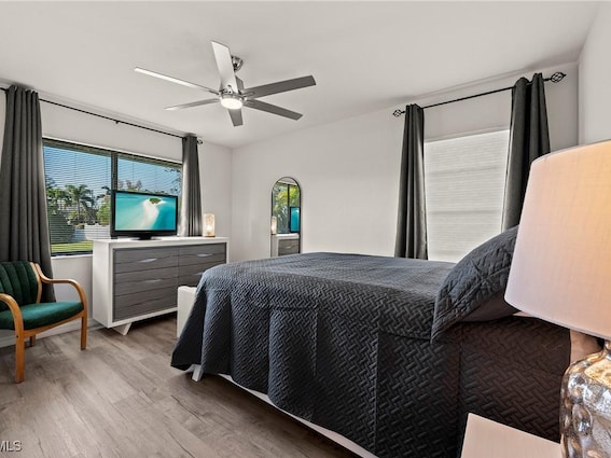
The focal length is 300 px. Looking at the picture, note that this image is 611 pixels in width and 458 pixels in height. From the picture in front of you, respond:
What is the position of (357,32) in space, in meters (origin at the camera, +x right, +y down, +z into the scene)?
(0.35, -1.35, 2.11)

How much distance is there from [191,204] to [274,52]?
106 inches

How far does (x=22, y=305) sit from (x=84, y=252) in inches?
35.2

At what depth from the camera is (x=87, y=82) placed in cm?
273

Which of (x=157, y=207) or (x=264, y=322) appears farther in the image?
(x=157, y=207)

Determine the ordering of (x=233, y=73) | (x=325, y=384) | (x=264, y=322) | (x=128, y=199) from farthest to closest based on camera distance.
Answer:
(x=128, y=199), (x=233, y=73), (x=264, y=322), (x=325, y=384)

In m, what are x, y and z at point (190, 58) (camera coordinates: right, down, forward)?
(-0.91, -1.34, 2.36)

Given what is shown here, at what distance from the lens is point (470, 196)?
3117mm

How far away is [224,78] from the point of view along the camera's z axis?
84.8 inches

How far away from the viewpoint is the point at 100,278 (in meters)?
3.15

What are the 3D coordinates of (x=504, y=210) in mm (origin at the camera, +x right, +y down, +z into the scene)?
(1728, -159, 2723)

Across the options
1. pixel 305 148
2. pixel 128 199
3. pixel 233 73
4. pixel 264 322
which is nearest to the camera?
pixel 264 322

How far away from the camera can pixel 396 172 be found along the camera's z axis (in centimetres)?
349

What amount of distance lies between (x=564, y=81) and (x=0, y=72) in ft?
15.9

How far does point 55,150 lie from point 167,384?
9.20 ft

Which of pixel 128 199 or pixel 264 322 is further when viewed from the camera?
pixel 128 199

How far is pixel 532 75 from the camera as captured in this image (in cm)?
270

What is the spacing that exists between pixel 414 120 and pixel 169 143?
3208 mm

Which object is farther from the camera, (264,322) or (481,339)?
(264,322)

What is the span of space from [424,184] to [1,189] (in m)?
4.08

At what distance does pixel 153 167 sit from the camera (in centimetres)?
408

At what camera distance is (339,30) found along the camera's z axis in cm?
208

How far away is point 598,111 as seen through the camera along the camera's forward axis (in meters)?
2.07
